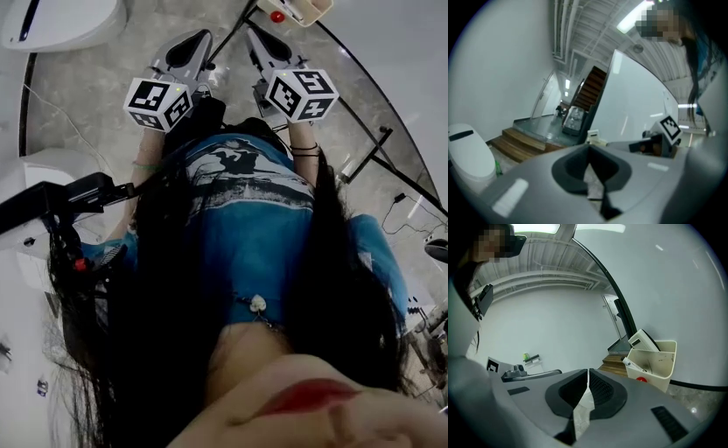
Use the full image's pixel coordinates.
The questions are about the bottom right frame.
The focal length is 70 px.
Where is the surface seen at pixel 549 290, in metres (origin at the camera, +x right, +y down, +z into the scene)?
(-0.944, -1.111, 1.305)

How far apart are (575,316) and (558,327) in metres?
0.530

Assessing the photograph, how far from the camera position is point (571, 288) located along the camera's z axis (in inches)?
65.90

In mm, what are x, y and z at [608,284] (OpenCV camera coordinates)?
(827, -2111, 2259)

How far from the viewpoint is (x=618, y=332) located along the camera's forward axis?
8.294 feet

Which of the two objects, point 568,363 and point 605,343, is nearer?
point 568,363

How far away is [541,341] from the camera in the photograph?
3.548 ft

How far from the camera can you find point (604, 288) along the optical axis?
2542 millimetres

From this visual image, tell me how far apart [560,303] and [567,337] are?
32.97 inches

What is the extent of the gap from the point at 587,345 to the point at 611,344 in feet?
3.114

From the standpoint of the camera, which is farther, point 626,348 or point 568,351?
point 626,348

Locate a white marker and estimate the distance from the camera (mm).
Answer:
[634, 366], 146 mm

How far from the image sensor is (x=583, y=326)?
1.647 meters

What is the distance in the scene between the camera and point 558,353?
1.210m

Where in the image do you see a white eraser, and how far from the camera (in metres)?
(645,341), 0.146 metres

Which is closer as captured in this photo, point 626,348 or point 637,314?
point 637,314

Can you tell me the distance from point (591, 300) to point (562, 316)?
119.4 centimetres

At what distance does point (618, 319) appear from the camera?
9.004 feet

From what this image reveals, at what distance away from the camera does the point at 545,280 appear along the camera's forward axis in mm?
1114

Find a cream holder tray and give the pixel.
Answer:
[652,365]
